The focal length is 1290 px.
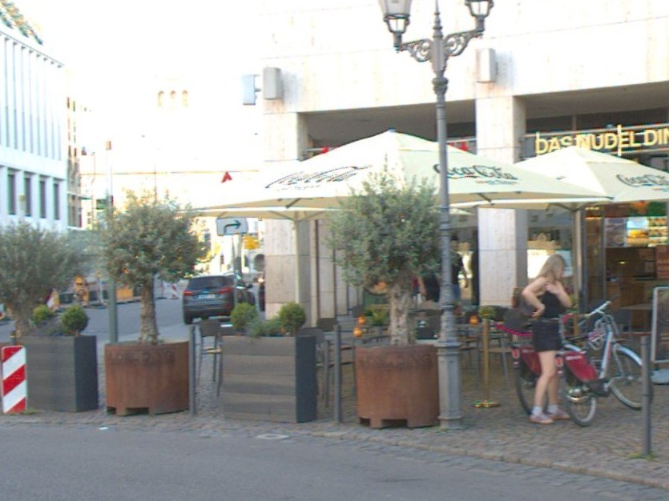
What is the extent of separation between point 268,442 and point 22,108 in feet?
197

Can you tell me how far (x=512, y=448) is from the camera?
10.8 metres

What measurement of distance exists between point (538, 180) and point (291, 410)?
419cm

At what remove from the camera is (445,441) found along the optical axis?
11.5m

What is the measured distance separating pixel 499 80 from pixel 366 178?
9.32m

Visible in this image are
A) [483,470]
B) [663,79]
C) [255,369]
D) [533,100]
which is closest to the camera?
[483,470]

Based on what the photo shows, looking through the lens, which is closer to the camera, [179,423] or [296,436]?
[296,436]

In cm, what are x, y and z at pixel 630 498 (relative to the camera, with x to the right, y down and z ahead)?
(205, 165, 882)

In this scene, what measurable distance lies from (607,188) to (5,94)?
54.2m

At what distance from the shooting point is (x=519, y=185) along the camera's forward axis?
14.7 m

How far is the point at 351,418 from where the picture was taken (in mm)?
13278

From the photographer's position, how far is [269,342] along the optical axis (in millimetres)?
13682

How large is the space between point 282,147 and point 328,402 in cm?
1071

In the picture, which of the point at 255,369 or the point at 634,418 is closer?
the point at 634,418

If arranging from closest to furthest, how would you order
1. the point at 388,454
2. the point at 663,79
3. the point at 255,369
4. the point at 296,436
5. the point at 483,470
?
the point at 483,470, the point at 388,454, the point at 296,436, the point at 255,369, the point at 663,79

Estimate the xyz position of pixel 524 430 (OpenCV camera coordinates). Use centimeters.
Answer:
(174, 158, 1176)

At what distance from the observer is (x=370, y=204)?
12719mm

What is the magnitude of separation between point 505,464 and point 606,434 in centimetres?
127

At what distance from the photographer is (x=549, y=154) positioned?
18.5 m

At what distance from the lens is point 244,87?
83.1ft

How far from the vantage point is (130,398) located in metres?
14.8

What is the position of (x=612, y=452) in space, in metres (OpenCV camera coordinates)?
(2.28, 1.59, 10.45)

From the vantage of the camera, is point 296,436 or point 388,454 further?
point 296,436
